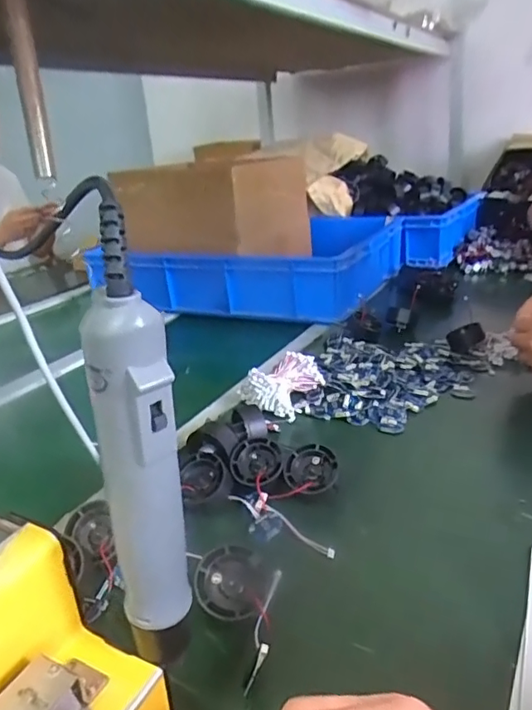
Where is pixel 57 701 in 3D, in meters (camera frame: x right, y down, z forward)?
(-0.092, 0.152, 0.239)

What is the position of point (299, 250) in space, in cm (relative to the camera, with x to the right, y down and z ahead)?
(7.7, -24.1, 124.7)

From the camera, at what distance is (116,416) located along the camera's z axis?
219mm

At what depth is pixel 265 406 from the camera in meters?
0.66

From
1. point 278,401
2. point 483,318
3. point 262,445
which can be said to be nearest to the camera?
point 262,445

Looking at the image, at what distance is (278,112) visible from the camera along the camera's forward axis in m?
2.35

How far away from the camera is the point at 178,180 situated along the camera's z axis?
1103 mm

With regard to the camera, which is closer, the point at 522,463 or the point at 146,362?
the point at 146,362

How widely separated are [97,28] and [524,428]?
55.05 inches

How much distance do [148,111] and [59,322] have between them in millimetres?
1623

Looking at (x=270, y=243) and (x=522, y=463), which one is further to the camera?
(x=270, y=243)

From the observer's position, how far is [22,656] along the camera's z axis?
0.27 m

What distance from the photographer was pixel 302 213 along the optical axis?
122.9 cm

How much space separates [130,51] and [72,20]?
16.9 centimetres

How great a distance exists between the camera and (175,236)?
1220 mm

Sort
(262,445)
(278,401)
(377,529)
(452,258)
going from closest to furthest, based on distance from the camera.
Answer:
(377,529) < (262,445) < (278,401) < (452,258)

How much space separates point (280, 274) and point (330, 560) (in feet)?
1.94

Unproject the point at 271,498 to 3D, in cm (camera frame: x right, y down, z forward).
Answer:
(0.5, 13.3, 50.4)

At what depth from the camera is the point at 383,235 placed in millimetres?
1133

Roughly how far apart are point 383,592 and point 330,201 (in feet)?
3.38

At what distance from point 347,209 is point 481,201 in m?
0.38

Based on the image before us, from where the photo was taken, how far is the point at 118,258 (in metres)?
0.20

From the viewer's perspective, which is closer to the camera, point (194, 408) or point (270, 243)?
point (194, 408)
